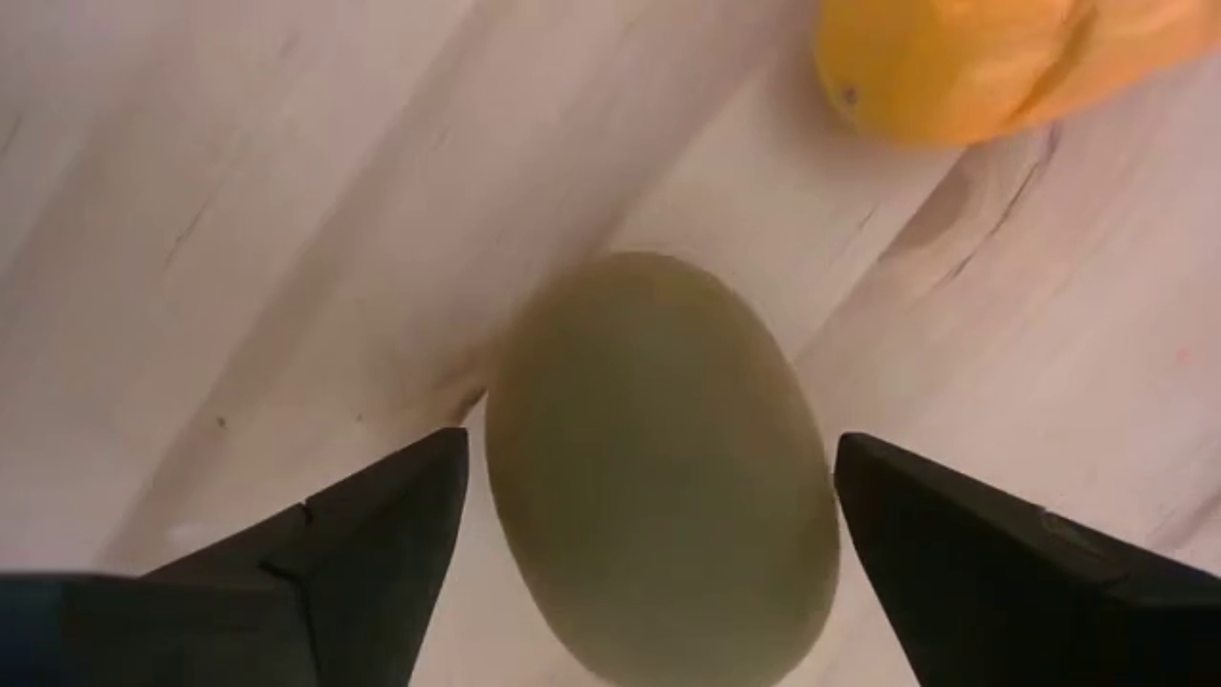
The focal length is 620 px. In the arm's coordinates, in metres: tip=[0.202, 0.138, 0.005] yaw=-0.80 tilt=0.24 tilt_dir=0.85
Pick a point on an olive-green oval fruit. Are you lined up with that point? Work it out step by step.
Olive-green oval fruit: at (659, 460)
Spot straight below the gripper: (664, 452)
Error right in the image ≈ -0.002 m
Error up in the image ≈ 0.004 m
Image right, in the arm's axes = (cos(yaw), sin(yaw)) = (cos(-0.80), sin(-0.80)) = (0.697, -0.717)
Image up, in the arm's axes = (-sin(yaw), cos(yaw)) = (0.717, 0.697)
Move = error right × image right + error up × image up = -0.002 × (0.697, -0.717) + 0.004 × (0.717, 0.697) = (0.001, 0.004) m
New position = tip + move = (0.202, 0.138) + (0.001, 0.004) = (0.203, 0.142) m
Distance to move = √(0.001² + 0.004²) = 0.004 m
Lined up (within 0.02 m)? 0.004 < 0.02, so yes
